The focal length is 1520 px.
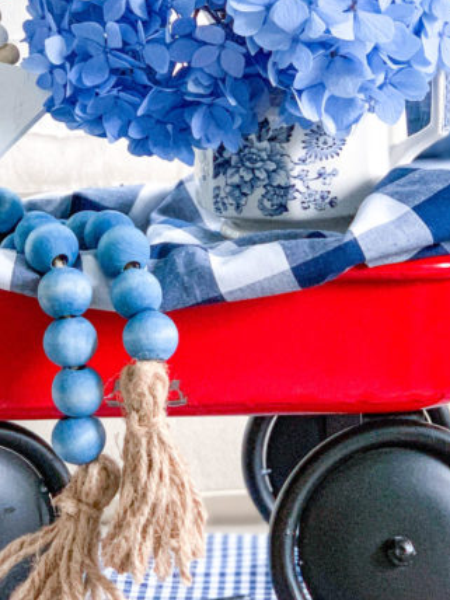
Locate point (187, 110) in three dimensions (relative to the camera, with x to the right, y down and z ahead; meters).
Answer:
(-0.02, -0.11, 0.84)

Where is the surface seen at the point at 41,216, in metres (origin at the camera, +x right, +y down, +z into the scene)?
(-0.10, -0.05, 0.86)

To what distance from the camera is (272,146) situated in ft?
2.91

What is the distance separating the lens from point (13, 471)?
3.04 feet

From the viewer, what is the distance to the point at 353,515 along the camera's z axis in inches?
35.8

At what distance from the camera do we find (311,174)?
897 mm

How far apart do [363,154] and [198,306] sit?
144 mm

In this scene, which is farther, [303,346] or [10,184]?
[10,184]

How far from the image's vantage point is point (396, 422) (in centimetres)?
92

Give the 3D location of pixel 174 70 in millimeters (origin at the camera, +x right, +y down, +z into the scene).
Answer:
(-28, -128, 840)

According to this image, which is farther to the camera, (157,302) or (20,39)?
(20,39)

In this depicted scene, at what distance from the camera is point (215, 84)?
83 centimetres

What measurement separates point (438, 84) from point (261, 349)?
20 cm

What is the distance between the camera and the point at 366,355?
0.88m

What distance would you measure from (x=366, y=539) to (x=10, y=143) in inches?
12.3

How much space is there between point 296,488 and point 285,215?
163 millimetres

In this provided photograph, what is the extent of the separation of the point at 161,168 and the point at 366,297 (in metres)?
0.35

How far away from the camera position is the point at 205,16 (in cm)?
85

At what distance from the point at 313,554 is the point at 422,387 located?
0.40 feet

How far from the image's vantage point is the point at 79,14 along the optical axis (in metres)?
0.83

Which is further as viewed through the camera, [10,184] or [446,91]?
[10,184]
